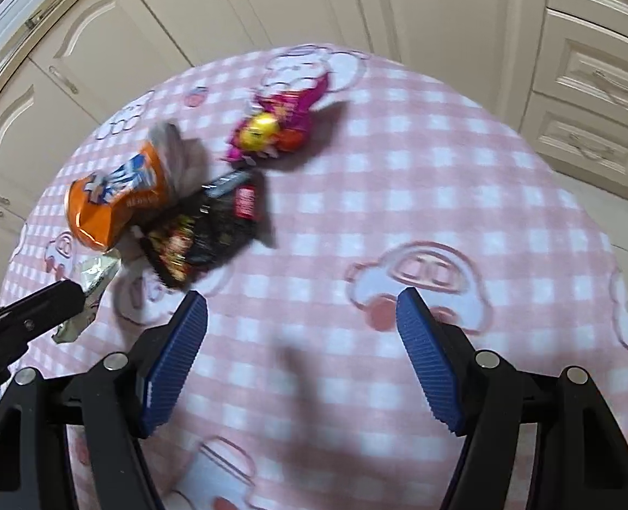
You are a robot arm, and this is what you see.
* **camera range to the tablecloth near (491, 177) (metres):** 0.15
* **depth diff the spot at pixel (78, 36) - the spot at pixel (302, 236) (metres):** 0.51
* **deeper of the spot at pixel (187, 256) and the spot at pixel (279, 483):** spot at pixel (187, 256)
